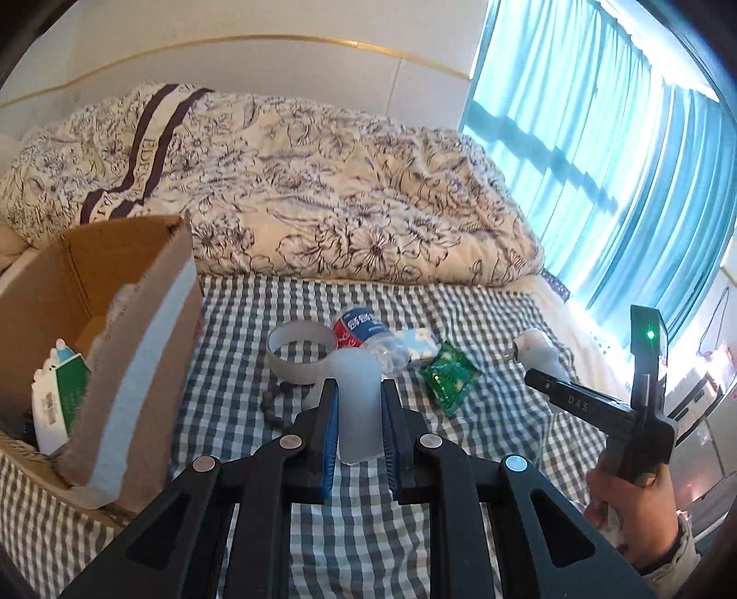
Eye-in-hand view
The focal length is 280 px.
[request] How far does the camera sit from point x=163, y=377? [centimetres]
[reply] 19.0 cm
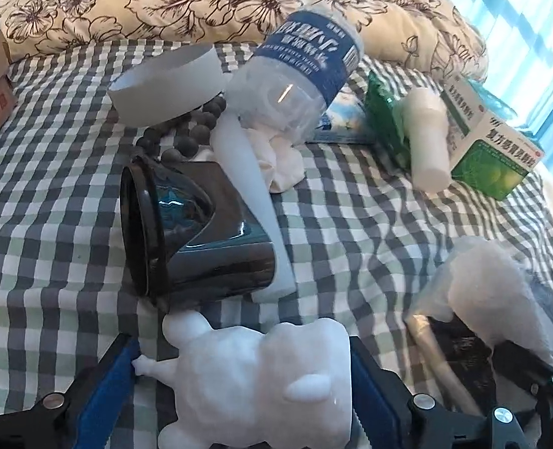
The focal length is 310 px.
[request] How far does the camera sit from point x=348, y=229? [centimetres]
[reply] 17.4 cm
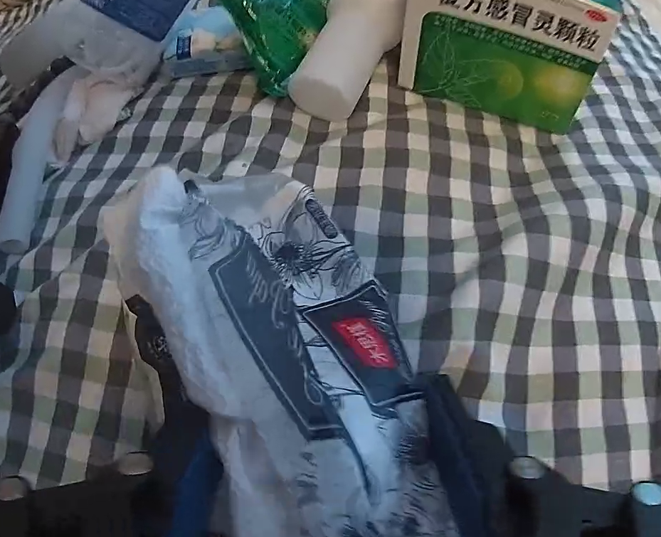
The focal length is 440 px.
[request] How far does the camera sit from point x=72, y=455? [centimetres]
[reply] 12.4 cm
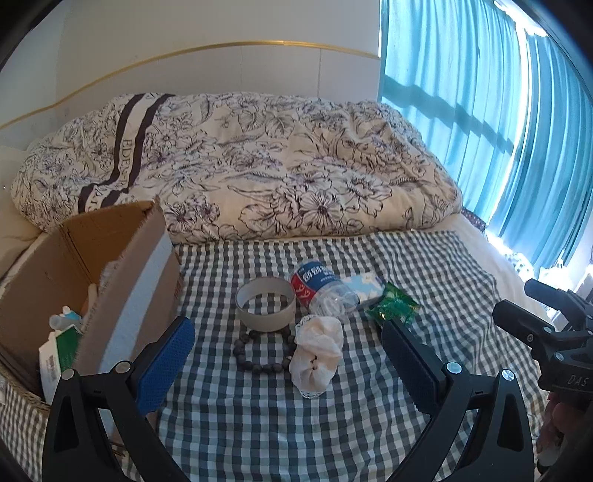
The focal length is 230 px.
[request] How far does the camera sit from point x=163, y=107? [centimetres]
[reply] 56.8 cm
